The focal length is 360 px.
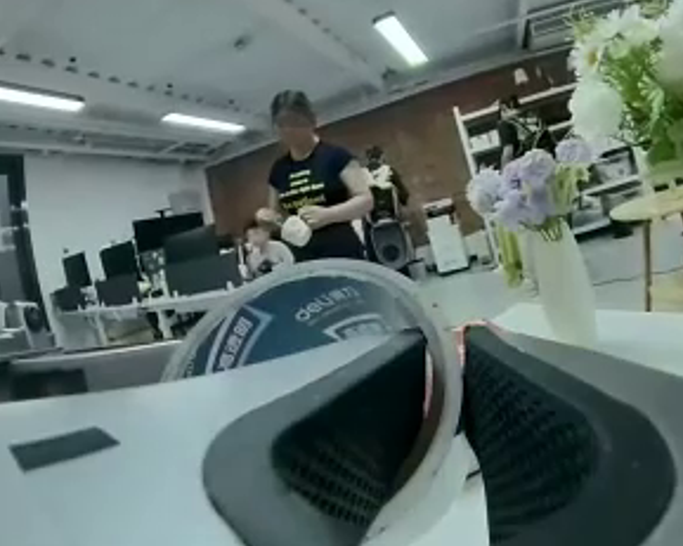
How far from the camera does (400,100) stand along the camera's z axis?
412.2 cm

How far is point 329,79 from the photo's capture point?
164.58 inches

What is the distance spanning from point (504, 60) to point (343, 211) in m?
3.542

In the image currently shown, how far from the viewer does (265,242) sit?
3327mm

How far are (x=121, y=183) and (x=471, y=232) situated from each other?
4690mm

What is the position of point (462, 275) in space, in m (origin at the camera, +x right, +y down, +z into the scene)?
(1.399, 0.071, 4.153)

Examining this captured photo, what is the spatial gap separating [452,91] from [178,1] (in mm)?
3162

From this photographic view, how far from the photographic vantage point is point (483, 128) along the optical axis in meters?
3.764

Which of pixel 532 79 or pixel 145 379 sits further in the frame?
pixel 532 79

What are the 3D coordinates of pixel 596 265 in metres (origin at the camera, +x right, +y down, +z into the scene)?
(2.288, 0.069, 2.793)

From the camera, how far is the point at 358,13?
8.951ft

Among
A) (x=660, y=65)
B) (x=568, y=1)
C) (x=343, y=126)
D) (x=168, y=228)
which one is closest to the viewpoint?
(x=660, y=65)

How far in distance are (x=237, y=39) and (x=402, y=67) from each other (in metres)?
2.108

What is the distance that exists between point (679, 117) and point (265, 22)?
3362mm

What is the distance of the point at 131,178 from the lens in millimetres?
4833

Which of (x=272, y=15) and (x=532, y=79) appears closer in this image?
(x=272, y=15)

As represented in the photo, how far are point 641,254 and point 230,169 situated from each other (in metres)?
5.337

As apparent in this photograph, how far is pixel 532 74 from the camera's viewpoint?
3.345 meters

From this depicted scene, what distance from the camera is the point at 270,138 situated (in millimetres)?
4871

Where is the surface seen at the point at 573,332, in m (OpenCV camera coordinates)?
(0.307, 0.100, 0.440)

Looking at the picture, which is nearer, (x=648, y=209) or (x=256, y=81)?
(x=648, y=209)

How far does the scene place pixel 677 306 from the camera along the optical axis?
1270mm

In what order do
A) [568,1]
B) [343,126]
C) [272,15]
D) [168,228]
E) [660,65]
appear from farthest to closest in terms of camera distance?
[168,228] → [343,126] → [568,1] → [272,15] → [660,65]
